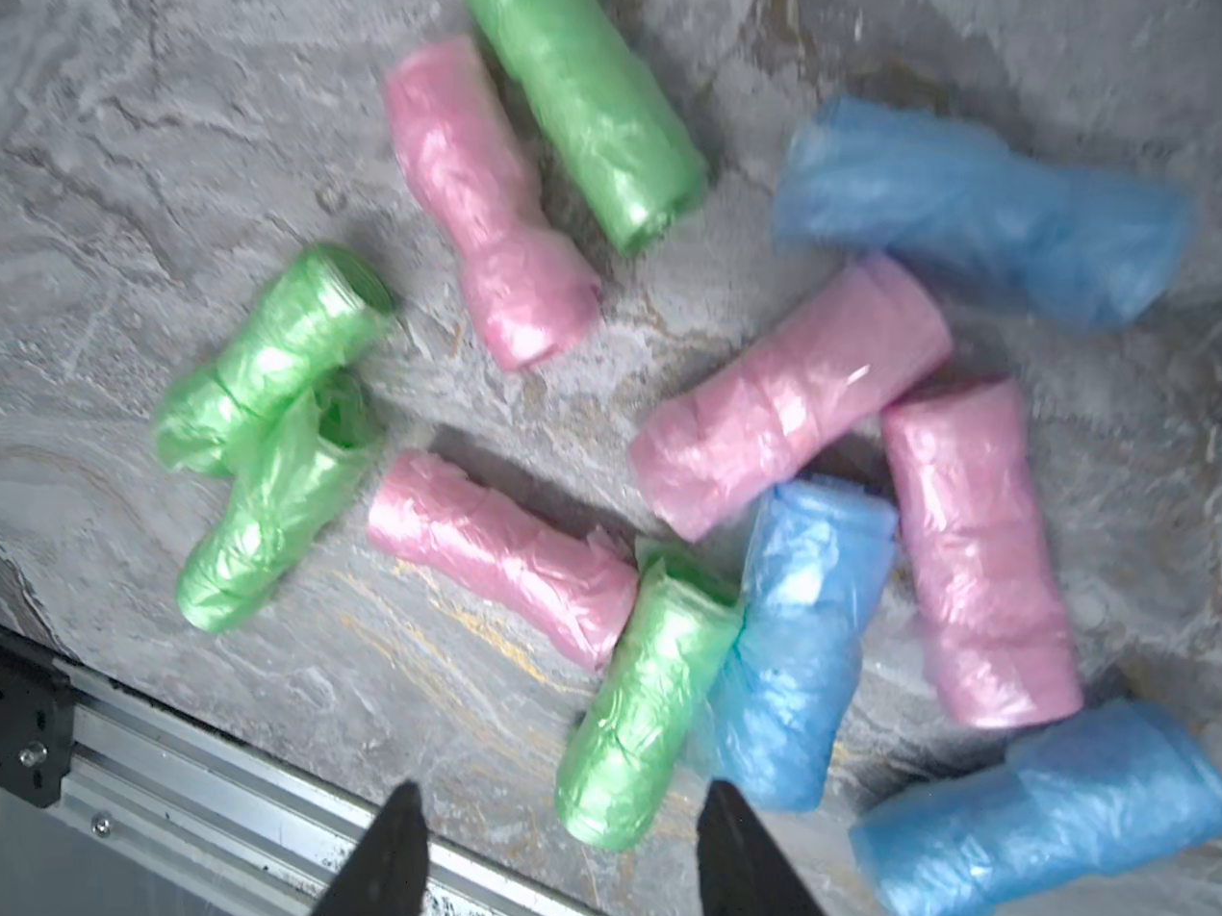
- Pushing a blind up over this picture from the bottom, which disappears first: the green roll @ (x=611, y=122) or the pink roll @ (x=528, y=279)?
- the pink roll
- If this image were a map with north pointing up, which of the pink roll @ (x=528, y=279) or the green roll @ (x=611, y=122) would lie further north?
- the green roll
